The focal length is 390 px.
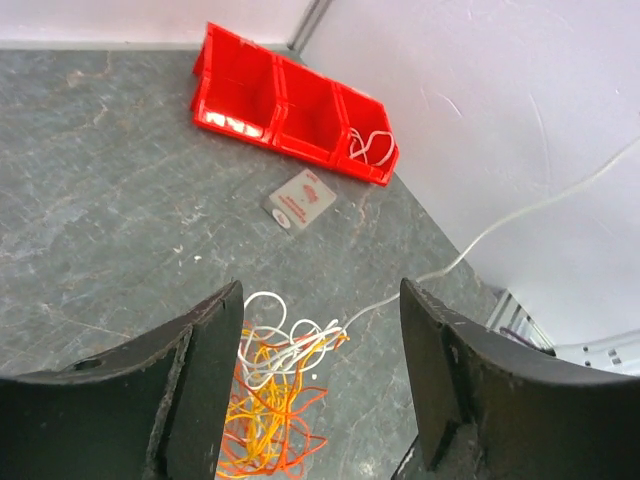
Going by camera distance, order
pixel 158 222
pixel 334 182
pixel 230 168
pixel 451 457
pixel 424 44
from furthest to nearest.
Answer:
pixel 424 44, pixel 334 182, pixel 230 168, pixel 158 222, pixel 451 457

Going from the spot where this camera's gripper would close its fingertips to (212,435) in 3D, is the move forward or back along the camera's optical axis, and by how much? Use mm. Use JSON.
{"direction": "back", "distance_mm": 41}

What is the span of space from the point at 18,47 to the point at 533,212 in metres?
0.846

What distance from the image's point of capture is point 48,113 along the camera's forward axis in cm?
46.7

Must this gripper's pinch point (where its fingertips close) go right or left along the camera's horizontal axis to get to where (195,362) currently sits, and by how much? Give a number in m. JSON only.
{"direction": "left", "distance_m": 0.029}

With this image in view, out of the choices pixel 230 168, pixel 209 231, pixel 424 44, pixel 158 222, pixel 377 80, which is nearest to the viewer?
pixel 158 222

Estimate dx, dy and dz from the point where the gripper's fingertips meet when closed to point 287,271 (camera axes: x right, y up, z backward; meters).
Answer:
(-0.051, -0.023, -0.392)

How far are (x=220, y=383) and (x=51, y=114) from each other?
0.502 m

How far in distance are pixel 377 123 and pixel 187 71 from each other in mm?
363

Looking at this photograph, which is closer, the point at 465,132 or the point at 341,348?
the point at 341,348

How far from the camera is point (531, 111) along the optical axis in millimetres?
687

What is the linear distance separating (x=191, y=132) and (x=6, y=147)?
223 mm

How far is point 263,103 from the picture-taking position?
0.645 metres

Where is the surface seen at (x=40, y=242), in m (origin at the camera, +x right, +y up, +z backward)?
(-0.286, -0.002, -0.389)

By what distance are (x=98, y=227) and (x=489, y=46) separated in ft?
2.250

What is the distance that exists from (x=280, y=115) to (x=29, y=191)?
34.0cm

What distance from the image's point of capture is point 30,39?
51.0 centimetres

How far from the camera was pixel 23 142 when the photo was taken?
17.00 inches

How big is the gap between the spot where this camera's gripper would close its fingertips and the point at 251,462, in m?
0.322

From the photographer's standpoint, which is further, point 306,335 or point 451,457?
point 306,335

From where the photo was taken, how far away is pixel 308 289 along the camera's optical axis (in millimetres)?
543

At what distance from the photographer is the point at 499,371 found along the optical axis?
0.220ft

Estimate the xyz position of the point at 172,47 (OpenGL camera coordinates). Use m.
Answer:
(-0.261, 0.328, -0.659)

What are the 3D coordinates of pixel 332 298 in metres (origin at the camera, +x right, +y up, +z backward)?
(0.009, -0.082, -0.560)

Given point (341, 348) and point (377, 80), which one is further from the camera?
point (377, 80)

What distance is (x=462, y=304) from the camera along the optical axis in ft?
2.368

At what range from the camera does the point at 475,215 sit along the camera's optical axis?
0.813 meters
